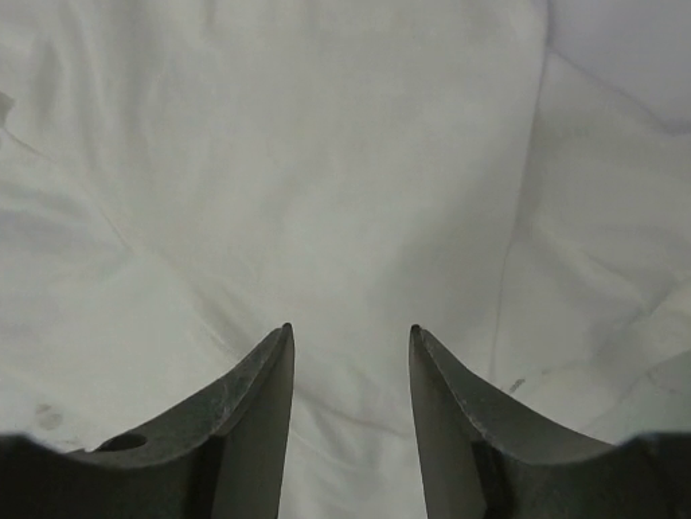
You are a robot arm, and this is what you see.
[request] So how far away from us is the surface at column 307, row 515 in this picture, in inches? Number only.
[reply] 10
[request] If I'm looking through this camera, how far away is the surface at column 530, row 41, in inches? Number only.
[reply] 8
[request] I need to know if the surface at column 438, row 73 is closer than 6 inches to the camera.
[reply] No
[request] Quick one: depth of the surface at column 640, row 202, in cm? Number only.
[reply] 22
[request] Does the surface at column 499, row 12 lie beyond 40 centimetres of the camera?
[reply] No
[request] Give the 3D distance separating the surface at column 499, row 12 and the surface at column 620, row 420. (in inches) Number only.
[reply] 7
